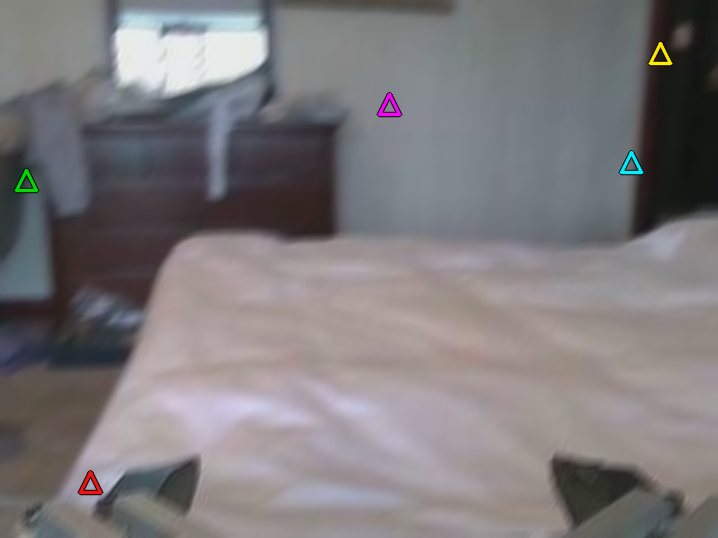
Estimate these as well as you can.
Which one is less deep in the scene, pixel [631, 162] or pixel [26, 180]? pixel [26, 180]
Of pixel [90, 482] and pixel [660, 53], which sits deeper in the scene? pixel [660, 53]
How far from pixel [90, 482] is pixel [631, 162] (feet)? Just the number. 12.2
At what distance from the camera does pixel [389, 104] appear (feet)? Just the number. 11.8
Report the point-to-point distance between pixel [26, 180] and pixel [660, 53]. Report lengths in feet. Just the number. 9.6
